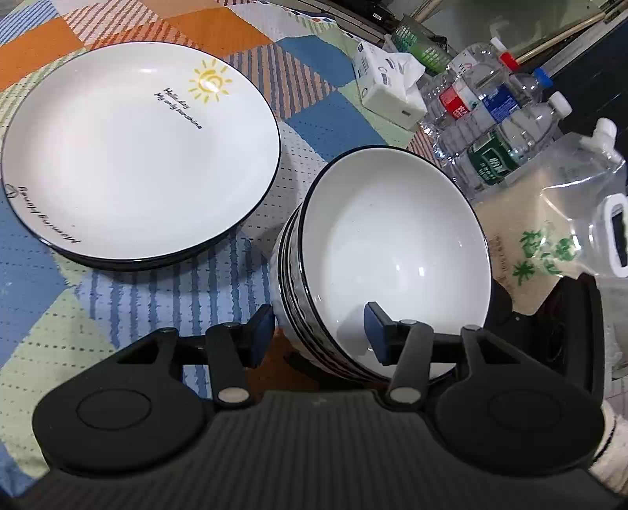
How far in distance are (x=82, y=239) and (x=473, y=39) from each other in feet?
7.018

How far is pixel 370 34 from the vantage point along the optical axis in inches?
44.34

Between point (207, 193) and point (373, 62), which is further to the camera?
point (373, 62)

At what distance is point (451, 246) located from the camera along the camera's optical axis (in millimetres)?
174

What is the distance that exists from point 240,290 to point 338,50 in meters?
0.444

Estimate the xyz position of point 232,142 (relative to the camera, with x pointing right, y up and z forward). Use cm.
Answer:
(-6.5, 7.6, 20.6)

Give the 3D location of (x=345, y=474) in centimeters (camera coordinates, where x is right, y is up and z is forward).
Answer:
(0.5, -4.0, 3.9)

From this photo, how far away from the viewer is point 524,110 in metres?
0.277

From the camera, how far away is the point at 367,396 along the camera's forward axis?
0.198ft

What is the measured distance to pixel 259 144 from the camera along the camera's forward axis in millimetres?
201

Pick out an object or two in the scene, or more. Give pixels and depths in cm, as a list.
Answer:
- plate [118,165]: 16.2 cm
- stacked white black-rimmed ceramic bowls [393,251]: 18.8 cm

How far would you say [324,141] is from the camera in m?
0.307

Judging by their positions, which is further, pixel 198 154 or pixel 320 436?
pixel 198 154

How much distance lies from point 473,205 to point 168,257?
1.217ft

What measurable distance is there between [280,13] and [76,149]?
0.448 meters

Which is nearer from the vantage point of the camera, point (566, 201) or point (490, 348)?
point (490, 348)

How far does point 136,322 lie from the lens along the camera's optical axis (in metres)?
0.153

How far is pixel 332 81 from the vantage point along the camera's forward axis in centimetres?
37.0
